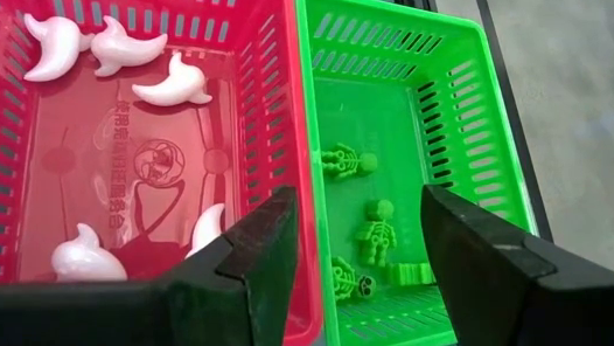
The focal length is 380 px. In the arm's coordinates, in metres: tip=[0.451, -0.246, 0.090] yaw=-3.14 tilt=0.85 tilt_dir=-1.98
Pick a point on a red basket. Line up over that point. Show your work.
Red basket: pixel (70, 156)
Where the gripper would land: (314, 227)
Error right in the picture: about -0.088 m
Error up in the picture: about 0.032 m
Picture right, in the arm's axes = (cos(yaw), sin(yaw)) = (cos(-3.14), sin(-3.14)) = (-1.000, -0.002)
Picture up, in the arm's axes = (-sin(yaw), cos(yaw)) = (0.002, -1.000)
Move = error right * picture right + error up * picture up = -0.088 * (-1.000, -0.002) + 0.032 * (0.002, -1.000) = (0.088, -0.032) m
Target = tip + move = (0.451, -0.246) + (0.088, -0.032) = (0.539, -0.278) m
Distance to move = sqrt(0.088^2 + (-0.032)^2) = 0.094 m
Lined up already (within 0.02 m)? 0.094 >= 0.02, so no
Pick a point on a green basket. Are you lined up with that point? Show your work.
Green basket: pixel (405, 102)
Where the gripper would land: (314, 227)
Error right in the picture: about 0.081 m
Error up in the picture: about 0.093 m
Picture right, in the arm's axes = (cos(yaw), sin(yaw)) = (cos(-3.14), sin(-3.14)) = (-1.000, -0.002)
Picture up, in the arm's axes = (-sin(yaw), cos(yaw)) = (0.002, -1.000)
Move = error right * picture right + error up * picture up = 0.081 * (-1.000, -0.002) + 0.093 * (0.002, -1.000) = (-0.081, -0.093) m
Target = tip + move = (0.451, -0.246) + (-0.081, -0.093) = (0.370, -0.339) m
Distance to move = sqrt((-0.081)^2 + (-0.093)^2) = 0.123 m
Lined up (within 0.02 m)? 0.123 >= 0.02, so no
